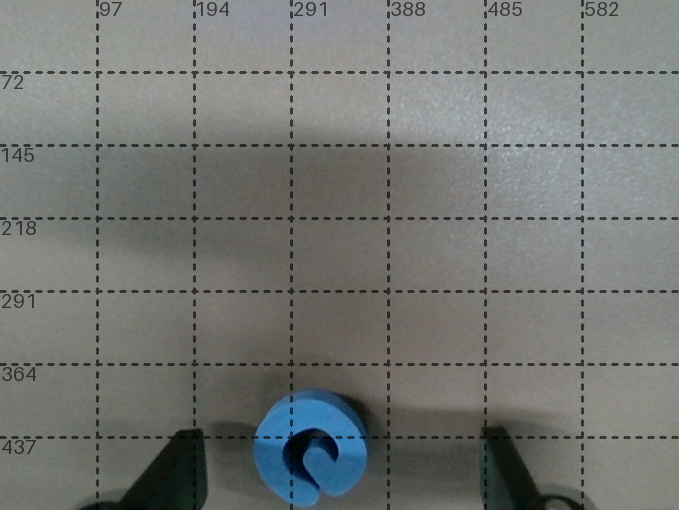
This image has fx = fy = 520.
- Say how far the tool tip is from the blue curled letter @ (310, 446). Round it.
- Around 0.02 m
